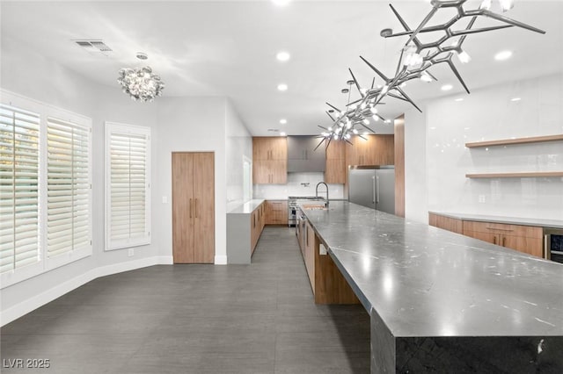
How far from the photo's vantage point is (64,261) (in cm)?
324

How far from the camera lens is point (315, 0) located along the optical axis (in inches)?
85.4

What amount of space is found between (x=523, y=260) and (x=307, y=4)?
2.40 metres

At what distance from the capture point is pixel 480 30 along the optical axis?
1.42 metres

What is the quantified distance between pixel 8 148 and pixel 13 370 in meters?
2.00

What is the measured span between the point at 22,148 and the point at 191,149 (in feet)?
6.89

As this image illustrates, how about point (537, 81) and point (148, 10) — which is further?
point (537, 81)

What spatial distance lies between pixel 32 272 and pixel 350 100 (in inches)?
202

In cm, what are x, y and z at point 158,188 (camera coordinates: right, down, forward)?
(-212, 2, 444)

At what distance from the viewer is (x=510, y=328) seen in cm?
71

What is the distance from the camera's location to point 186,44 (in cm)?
281

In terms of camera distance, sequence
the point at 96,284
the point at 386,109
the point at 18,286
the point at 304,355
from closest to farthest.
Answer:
the point at 304,355 < the point at 18,286 < the point at 96,284 < the point at 386,109

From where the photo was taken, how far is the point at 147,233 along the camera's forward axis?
170 inches

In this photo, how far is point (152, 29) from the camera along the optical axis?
254cm

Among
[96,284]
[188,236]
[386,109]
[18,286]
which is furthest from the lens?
[386,109]

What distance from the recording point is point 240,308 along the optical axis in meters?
2.78

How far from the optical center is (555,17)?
96.4 inches

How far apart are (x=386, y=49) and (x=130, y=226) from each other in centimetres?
444

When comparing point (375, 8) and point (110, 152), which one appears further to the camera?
point (110, 152)

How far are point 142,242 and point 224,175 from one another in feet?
5.77

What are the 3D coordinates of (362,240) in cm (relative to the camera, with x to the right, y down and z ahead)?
(60, 39, 188)

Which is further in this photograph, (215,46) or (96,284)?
(96,284)

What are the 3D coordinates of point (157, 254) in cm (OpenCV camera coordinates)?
(-215, 116, 445)
